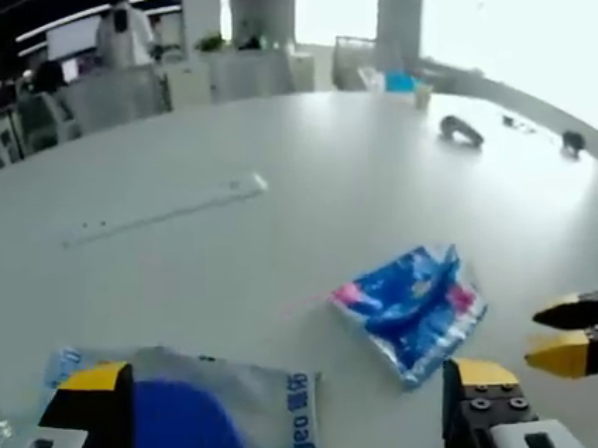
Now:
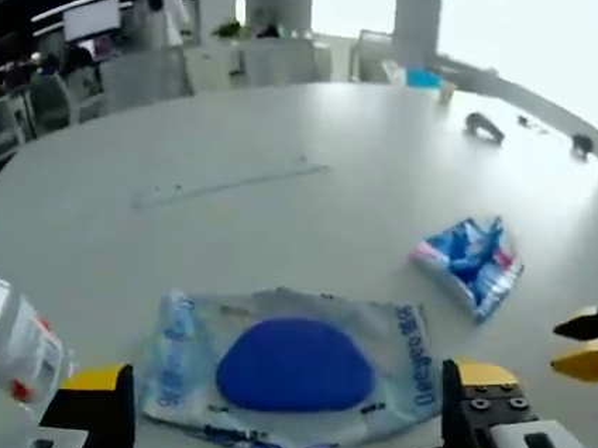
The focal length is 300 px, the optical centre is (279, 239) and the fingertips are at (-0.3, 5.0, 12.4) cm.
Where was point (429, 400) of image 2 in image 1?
out of view
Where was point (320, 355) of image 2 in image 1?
[186, 426]
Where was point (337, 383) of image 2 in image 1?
out of view
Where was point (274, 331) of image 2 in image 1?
[145, 394]
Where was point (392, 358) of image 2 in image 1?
[273, 437]
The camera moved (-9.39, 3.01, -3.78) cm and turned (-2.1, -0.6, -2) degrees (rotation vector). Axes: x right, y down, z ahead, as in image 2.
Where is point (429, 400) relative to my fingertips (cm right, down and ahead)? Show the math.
In image 1: out of view, so can't triangulate
Estimated depth ≈ 16.9 cm
Right of the camera ≈ 10.5 cm
Down from the camera ≈ 11.3 cm
Offset = (right, down, depth) - fingertips = (10.5, 11.3, 16.9) - (-0.3, 5.0, 12.4) = (10.8, 6.3, 4.5) cm
Between the fingers? no
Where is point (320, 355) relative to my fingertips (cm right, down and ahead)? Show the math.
In image 1: (186, 426)
Lens distortion: too large to triangulate
Estimated depth ≈ 20.7 cm
Right of the camera ≈ 3.0 cm
Down from the camera ≈ 8.5 cm
Offset = (right, down, depth) - fingertips = (3.0, 8.5, 20.7) - (-0.3, 5.0, 12.4) = (3.3, 3.5, 8.3) cm
Between the fingers? no
